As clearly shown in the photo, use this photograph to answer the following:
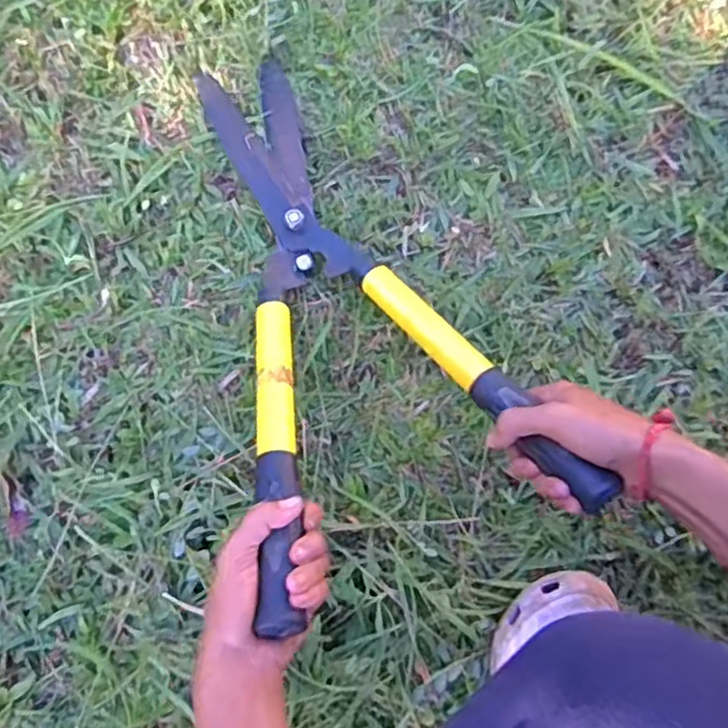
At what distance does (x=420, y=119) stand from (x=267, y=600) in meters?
0.474

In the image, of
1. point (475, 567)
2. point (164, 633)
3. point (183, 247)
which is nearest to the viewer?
point (164, 633)

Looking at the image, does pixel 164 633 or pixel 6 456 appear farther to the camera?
pixel 6 456

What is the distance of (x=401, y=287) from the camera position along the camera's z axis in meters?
0.575

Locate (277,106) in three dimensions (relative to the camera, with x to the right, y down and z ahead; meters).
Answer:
(-0.085, -0.253, 0.672)

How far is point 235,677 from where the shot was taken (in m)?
0.410

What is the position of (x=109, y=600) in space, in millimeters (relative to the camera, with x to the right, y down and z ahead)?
(-205, 191, 550)

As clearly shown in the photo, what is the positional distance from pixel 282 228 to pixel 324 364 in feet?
0.439

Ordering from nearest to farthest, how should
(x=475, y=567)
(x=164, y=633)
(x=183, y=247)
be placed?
(x=164, y=633)
(x=475, y=567)
(x=183, y=247)

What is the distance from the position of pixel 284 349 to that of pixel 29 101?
37.8cm

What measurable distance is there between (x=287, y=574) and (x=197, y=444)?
190 millimetres

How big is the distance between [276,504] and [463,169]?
0.383 metres

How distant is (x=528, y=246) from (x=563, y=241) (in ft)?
0.111

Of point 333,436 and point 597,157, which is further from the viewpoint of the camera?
point 597,157

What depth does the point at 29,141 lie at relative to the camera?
2.178 feet

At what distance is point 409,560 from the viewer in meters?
0.552

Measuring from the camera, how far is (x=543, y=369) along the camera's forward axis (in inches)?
23.87

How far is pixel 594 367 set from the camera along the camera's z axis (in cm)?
60.8

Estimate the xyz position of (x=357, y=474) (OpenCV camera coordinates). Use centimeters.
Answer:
(-0.6, 9.5, 58.5)

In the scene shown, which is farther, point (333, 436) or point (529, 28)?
point (529, 28)

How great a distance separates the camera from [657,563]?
560 millimetres

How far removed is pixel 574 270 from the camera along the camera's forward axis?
0.638m

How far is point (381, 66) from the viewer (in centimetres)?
68.7
